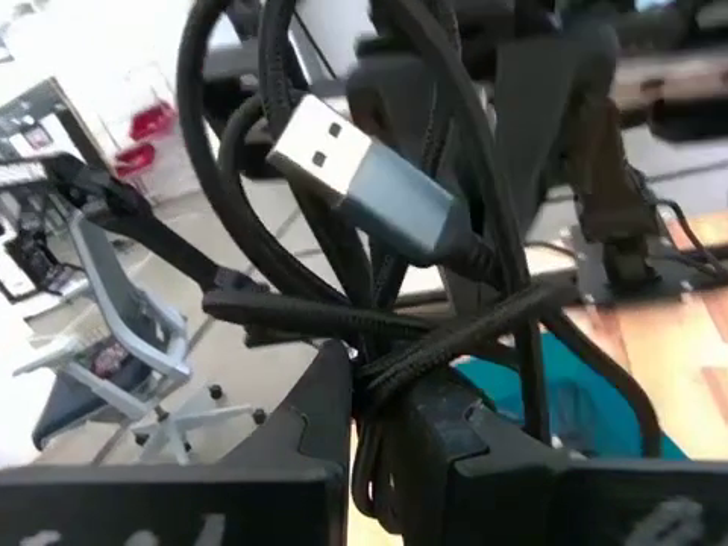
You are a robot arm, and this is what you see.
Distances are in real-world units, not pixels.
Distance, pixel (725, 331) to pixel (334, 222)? ~0.646 m
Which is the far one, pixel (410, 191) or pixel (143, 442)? pixel (143, 442)
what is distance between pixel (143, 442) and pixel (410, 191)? ~2.321 m
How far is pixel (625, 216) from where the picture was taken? ~0.623 m
